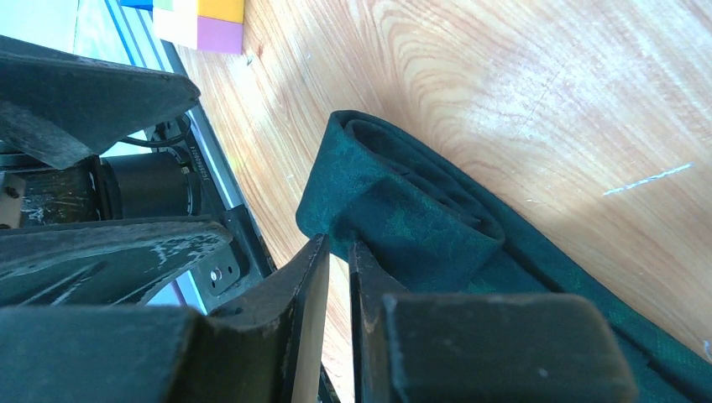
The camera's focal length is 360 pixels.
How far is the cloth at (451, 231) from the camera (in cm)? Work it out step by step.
Real size: about 13.7 cm
Edges: (314, 166), (673, 338)
Size in the image = sqrt((673 - 314)^2 + (338 - 166)^2) = 398 px
Depth = focal length * real size / size in the image = 360 * 13.7 / 398 = 12.4 cm
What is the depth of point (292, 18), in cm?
20.5
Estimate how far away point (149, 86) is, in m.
0.15
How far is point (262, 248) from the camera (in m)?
0.29
